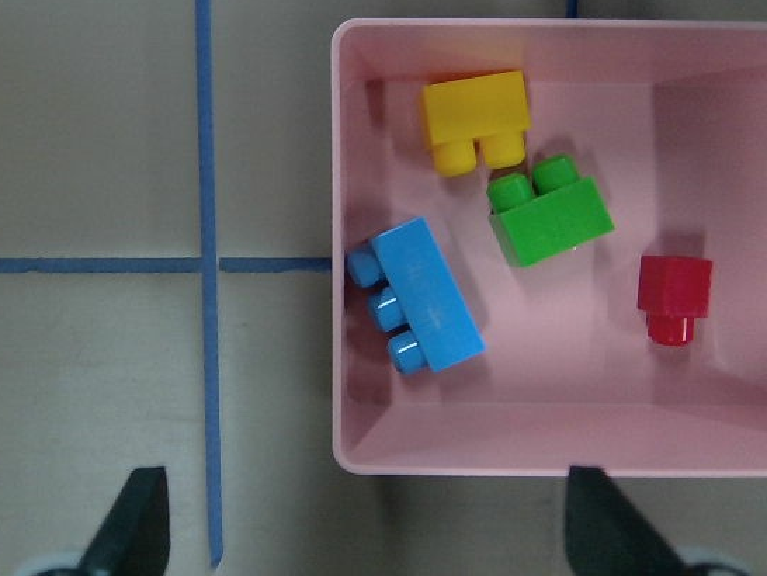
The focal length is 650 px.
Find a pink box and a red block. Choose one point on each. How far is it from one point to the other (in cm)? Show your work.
Pink box: pixel (571, 351), depth ≈ 44.5 cm
Red block: pixel (672, 297), depth ≈ 41.0 cm
Offset across the image ≈ 6.5 cm
Depth offset = 44.5 - 41.0 = 3.5 cm
Distance = sqrt(offset across the image^2 + depth offset^2) = sqrt(6.5^2 + 3.5^2) = 7.4 cm
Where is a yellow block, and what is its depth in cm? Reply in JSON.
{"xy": [475, 115], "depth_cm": 40.5}
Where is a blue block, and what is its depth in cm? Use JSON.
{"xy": [423, 297], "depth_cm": 41.0}
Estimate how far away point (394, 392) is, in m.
0.445
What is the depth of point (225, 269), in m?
0.444
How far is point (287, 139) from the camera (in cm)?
44.1
